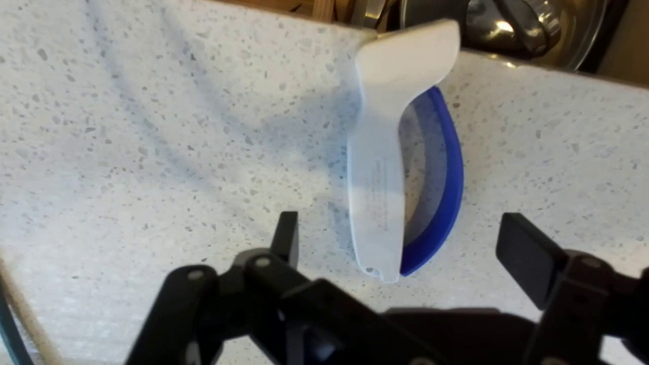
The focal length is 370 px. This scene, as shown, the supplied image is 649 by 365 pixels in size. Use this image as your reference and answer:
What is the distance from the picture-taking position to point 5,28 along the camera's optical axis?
0.554ft

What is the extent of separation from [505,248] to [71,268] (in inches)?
9.75

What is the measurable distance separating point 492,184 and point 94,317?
27.3cm

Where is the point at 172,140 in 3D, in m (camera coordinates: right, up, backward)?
(-0.081, 0.023, -0.196)

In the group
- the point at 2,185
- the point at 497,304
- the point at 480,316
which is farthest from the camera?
the point at 497,304

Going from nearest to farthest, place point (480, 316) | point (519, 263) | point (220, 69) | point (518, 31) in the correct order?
point (480, 316) < point (519, 263) < point (220, 69) < point (518, 31)

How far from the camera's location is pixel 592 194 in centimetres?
22.1

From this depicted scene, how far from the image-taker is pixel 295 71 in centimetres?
18.2

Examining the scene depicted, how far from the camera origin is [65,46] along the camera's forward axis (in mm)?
173

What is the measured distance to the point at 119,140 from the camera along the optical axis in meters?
0.195

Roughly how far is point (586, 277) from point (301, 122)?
0.449ft

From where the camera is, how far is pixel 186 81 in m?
0.182

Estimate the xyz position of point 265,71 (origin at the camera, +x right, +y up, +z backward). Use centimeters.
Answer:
(-2.9, 5.5, -18.2)

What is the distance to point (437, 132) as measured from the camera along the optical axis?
0.654 feet

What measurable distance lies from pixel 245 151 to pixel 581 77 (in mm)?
177

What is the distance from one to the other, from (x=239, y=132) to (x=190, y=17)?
0.057m

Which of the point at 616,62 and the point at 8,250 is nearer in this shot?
the point at 8,250

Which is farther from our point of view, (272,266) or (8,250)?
(8,250)

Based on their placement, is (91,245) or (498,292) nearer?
(91,245)

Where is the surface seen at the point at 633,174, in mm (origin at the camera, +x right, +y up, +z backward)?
(177, 6, -215)

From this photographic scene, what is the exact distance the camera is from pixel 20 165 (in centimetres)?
20.0

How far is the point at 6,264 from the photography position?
0.230 metres

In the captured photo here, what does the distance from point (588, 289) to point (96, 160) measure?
221mm
